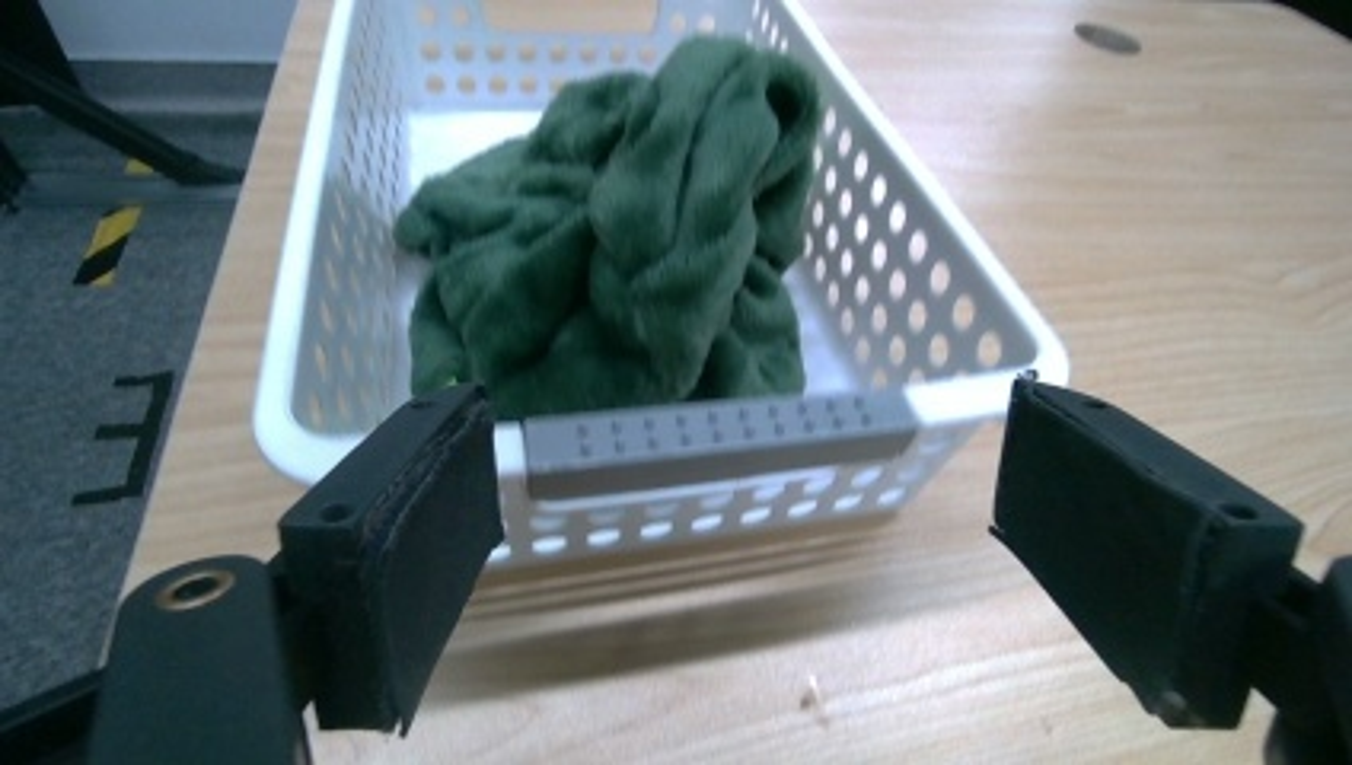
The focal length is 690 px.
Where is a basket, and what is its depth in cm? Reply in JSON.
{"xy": [626, 479], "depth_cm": 13.5}
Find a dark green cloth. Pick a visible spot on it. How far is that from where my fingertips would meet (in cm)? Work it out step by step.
Where the fingertips would meet: at (735, 428), depth ≈ 11.4 cm
Dark green cloth: at (607, 234), depth ≈ 17.1 cm
Ahead = object depth - fingertip depth = 17.1 - 11.4 = 5.7 cm
Right of the fingertips ≈ -2.7 cm
Down from the fingertips ≈ -4.4 cm
Total distance = √(ahead² + right² + down²) = √(5.7² + (-2.7)² + (-4.4)²) = 7.7 cm
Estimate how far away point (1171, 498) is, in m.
0.069
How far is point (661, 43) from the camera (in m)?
0.324
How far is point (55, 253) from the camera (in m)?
1.011
